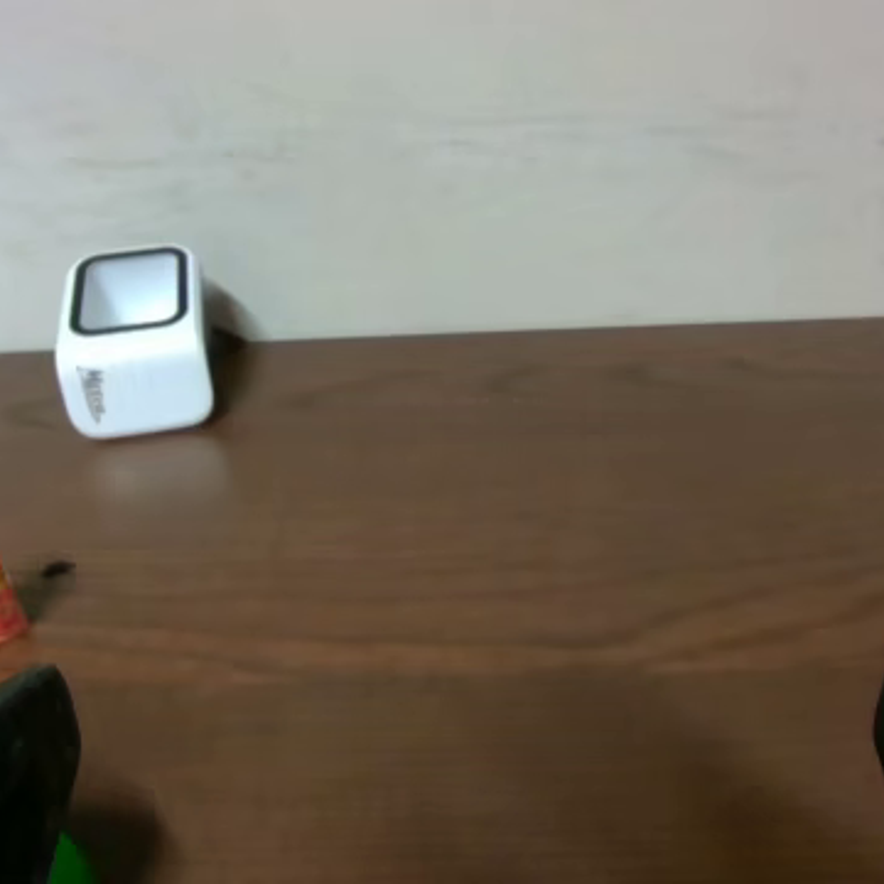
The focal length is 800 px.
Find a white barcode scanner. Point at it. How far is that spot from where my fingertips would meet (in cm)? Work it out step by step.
Where the fingertips would meet: pixel (460, 731), depth ≈ 9.5 cm
White barcode scanner: pixel (133, 317), depth ≈ 49.9 cm
Forward = object depth − fingertip depth = 49.9 − 9.5 = 40.4 cm
Right of the fingertips ≈ -20.6 cm
Down from the fingertips ≈ -11.1 cm
Straight-line distance = √(forward² + right² + down²) = √(40.4² + (-20.6)² + (-11.1)²) = 46.7 cm
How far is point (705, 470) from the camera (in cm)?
42.6
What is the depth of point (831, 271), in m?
0.57
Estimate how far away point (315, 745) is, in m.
0.29
